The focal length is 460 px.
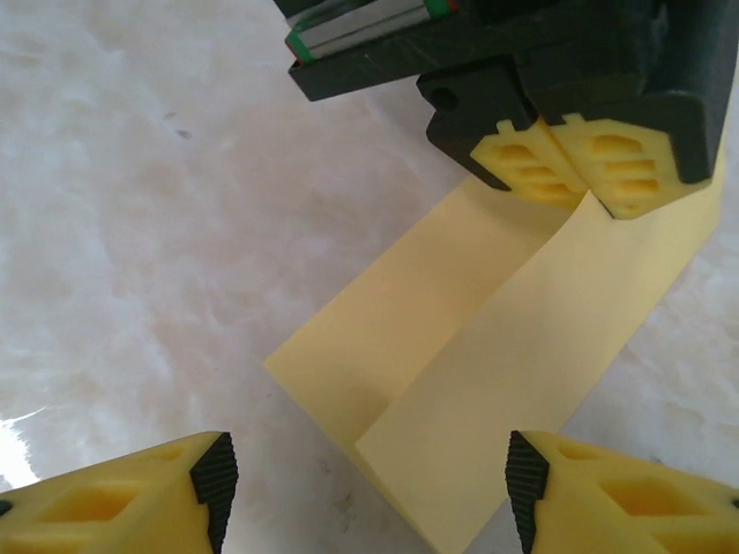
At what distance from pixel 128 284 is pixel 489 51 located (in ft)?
0.47

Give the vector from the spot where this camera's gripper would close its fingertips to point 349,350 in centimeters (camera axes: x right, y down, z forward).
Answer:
(-0.8, -1.0, 7.6)

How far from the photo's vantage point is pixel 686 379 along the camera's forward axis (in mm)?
191

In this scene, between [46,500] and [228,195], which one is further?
[228,195]

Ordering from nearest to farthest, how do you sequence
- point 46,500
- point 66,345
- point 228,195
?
point 46,500, point 66,345, point 228,195

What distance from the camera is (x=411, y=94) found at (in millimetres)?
203

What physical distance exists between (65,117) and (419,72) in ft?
0.51

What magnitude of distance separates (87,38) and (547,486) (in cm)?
22.4

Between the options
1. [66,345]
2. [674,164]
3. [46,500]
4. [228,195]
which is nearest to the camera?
[46,500]

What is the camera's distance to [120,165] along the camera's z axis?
172mm

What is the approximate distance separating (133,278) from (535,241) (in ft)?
0.52

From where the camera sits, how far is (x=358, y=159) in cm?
19.0

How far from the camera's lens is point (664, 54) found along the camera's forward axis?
73 millimetres

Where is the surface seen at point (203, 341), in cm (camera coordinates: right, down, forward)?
(-5.9, 2.1, 16.1)

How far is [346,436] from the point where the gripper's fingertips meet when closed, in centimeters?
7.1

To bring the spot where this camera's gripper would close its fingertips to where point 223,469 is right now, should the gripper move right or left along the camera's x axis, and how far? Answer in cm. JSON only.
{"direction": "left", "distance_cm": 2.9}

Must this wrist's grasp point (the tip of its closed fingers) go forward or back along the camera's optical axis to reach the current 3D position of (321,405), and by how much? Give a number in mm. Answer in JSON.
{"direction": "forward", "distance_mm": 69}

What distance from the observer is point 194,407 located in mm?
155

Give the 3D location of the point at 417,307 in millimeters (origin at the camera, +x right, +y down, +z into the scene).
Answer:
(19, 10, 178)

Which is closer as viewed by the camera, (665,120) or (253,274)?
(665,120)

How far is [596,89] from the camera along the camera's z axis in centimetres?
7.3

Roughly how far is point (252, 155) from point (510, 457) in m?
0.15

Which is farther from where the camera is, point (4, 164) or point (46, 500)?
point (4, 164)

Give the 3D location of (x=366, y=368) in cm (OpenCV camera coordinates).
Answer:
(-0.1, 3.2, 16.9)

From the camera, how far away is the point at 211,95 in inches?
7.32

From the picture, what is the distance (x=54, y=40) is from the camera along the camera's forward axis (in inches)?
7.08

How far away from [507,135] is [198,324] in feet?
0.40
